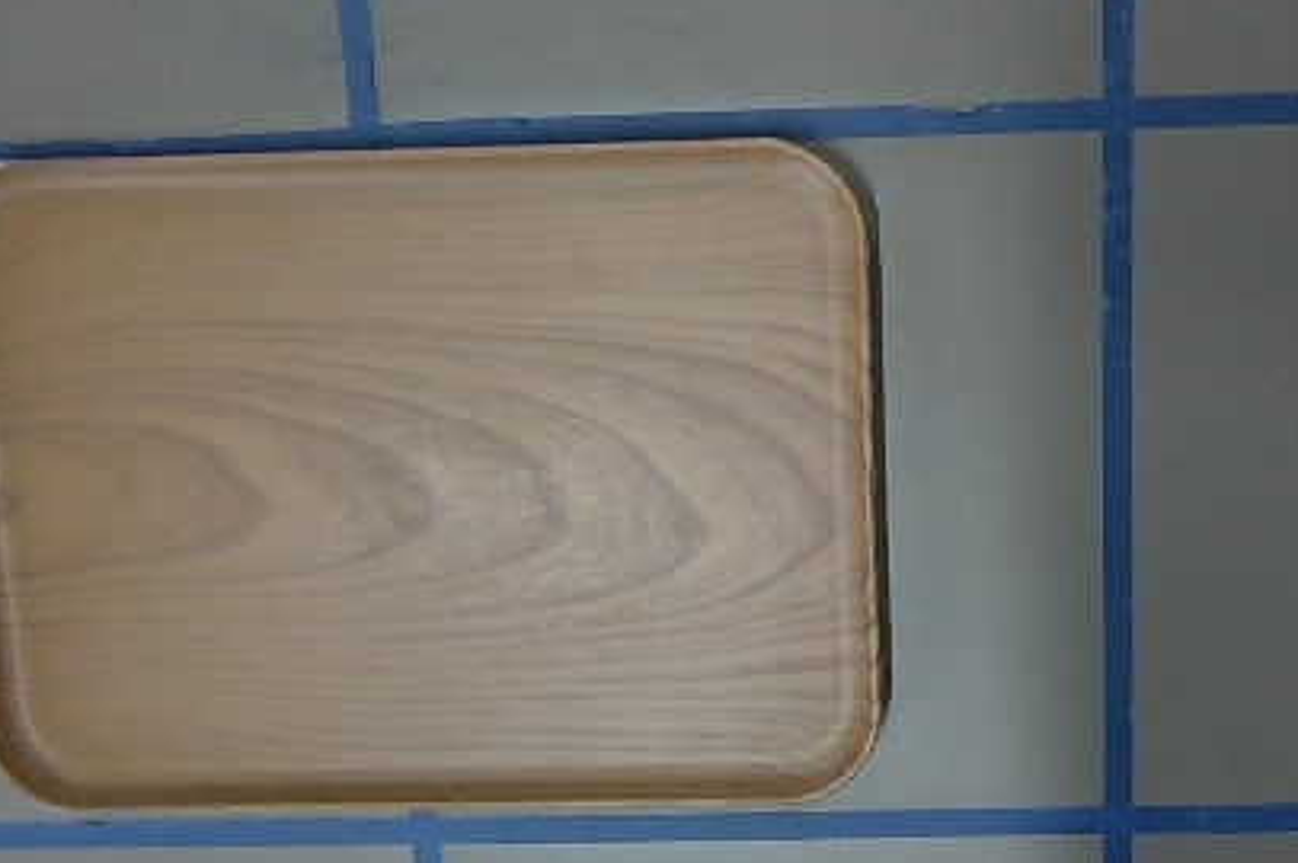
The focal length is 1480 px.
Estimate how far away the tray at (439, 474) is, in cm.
51.4
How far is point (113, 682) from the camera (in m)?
0.516
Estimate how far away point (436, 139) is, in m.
0.484
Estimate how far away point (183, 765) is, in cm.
52.1
